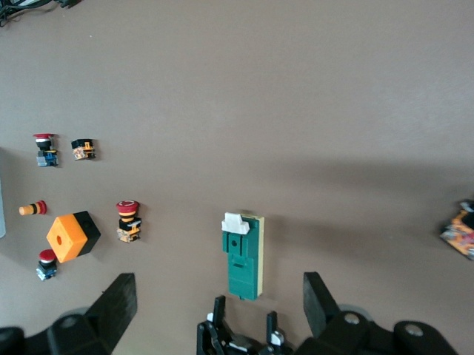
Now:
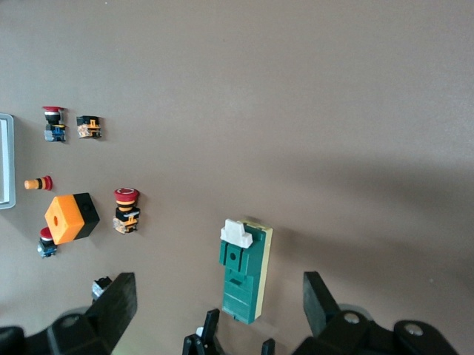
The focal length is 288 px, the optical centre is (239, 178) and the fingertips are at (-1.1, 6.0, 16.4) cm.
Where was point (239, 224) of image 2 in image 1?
[237, 215]
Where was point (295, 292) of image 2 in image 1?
[290, 267]
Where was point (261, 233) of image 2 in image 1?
[255, 221]
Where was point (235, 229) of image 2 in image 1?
[234, 220]
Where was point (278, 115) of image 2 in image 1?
[260, 123]
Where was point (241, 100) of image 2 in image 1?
[226, 112]
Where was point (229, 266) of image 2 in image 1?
[231, 252]
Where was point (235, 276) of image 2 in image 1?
[237, 261]
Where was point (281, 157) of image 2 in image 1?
[266, 157]
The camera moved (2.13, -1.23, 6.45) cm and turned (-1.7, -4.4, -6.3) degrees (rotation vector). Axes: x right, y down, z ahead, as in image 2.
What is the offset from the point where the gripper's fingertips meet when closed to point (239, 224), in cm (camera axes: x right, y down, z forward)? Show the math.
Same point in image 1: (237, 215)
Lens distortion: small
Without the rotation = (237, 215) rotated by (1.7, 4.4, 6.3) degrees = (255, 207)
Shift in y = 207 − 224 = -17 px
Pixels from centre = 207 − 178 = 29 px
Depth = (focal length × move down − pixels from centre × move ahead) / shift = (288 × (-1.23) − 29 × 6.45) / (-17) = (-354.24 − 187.05) / (-17) = -541.29 / (-17) = 31.8 cm
Right of the camera = (x − centre x) × depth / focal length = (239 − 239) × 31.8 / 288 = 0.0 cm
Down from the camera = (y − centre y) × depth / focal length = (224 − 178) × 31.8 / 288 = 5.1 cm
From the fingertips = (right, down, depth) − fingertips = (0.0, 5.1, 31.8) − (-1.1, 6.0, 16.4) = (1.1, -0.9, 15.4) cm
Between the fingers? no
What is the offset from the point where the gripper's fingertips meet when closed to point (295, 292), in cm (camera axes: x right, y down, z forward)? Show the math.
Same point in image 1: (290, 267)
Lens distortion: small
Without the rotation = (290, 267) rotated by (1.7, 4.4, 6.3) degrees = (303, 265)
Shift in y = 265 − 292 = -27 px
Pixels from centre = 265 − 178 = 87 px
Depth = (focal length × move down − pixels from centre × move ahead) / shift = (288 × (-1.23) − 87 × 6.45) / (-27) = (-354.24 − 561.15) / (-27) = -915.39 / (-27) = 33.9 cm
Right of the camera = (x − centre x) × depth / focal length = (295 − 239) × 33.9 / 288 = 6.6 cm
Down from the camera = (y − centre y) × depth / focal length = (292 − 178) × 33.9 / 288 = 13.4 cm
From the fingertips = (right, down, depth) − fingertips = (6.6, 13.4, 33.9) − (-1.1, 6.0, 16.4) = (7.7, 7.4, 17.5) cm
Between the fingers? no
